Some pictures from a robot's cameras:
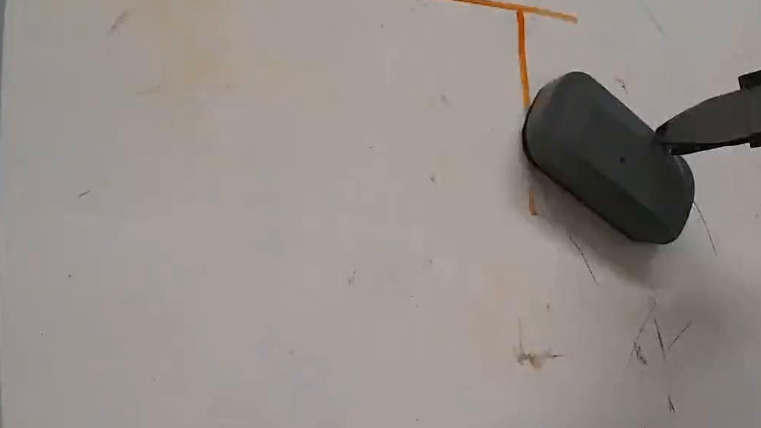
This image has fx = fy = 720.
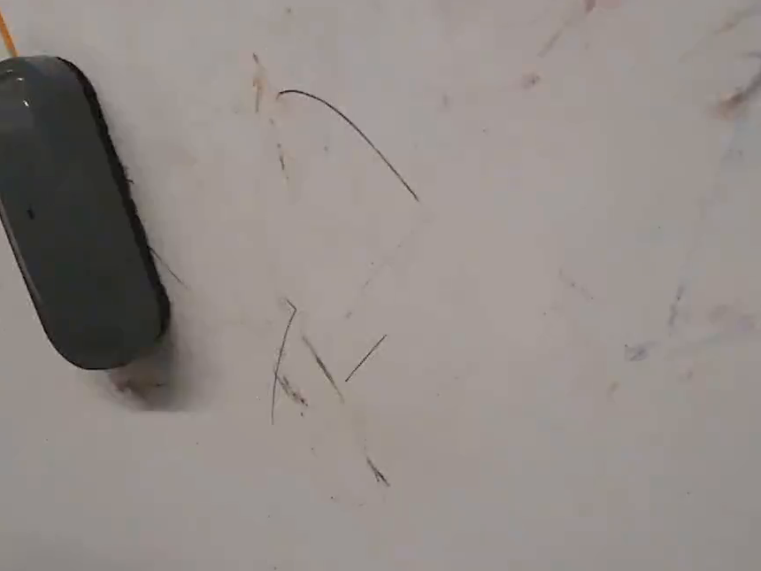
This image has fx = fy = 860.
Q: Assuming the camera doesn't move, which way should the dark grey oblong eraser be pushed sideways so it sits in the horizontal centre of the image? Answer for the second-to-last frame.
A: left
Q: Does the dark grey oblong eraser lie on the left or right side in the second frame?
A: left
